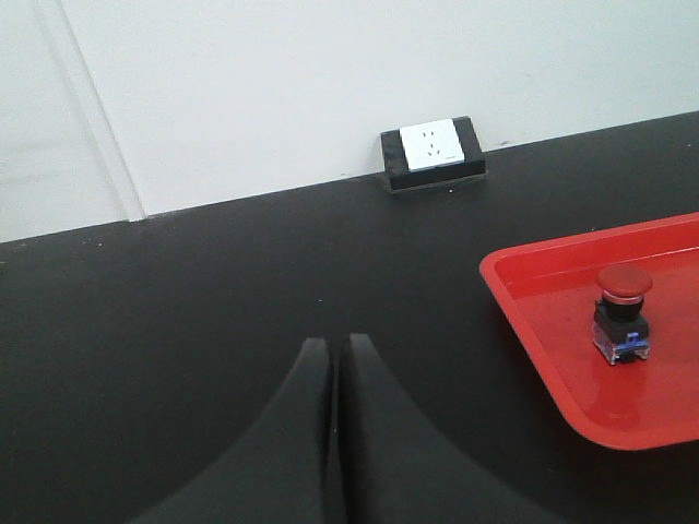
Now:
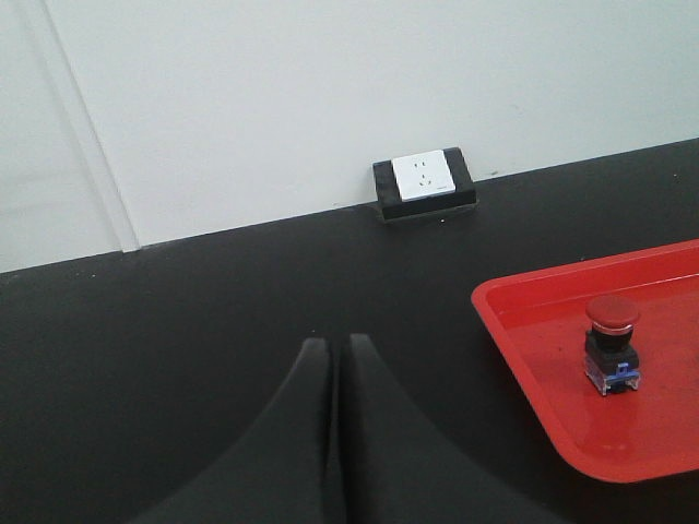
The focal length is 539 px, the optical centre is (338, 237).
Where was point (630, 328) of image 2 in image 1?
[641, 297]
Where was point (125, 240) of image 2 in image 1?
[131, 210]
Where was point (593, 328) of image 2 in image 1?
[603, 297]
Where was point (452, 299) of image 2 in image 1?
[460, 269]
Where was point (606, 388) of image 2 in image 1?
[615, 357]
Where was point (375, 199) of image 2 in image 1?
[382, 169]
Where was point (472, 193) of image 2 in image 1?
[481, 163]
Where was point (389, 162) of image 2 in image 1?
[397, 131]
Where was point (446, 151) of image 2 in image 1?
[455, 120]
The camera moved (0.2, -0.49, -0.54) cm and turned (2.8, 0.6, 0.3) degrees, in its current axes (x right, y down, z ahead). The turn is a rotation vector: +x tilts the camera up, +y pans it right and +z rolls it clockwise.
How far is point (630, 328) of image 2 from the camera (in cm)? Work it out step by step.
Match in image 1: (641, 297)
Lens distortion: small
Corrected for the turn = (641, 297) rotated by (-2.8, -0.6, -0.3) degrees = (636, 322)
Parallax in x = 636 - 630 = 6 px, too small to triangulate
Depth ~ 42.0 cm
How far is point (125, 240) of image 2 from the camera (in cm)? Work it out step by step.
Match in image 1: (131, 210)
Lens distortion: small
Corrected for the turn = (131, 210) rotated by (-2.8, -0.6, -0.3) degrees = (125, 237)
Parallax in y = 237 - 240 = -3 px, too small to triangulate
Depth ~ 92.2 cm
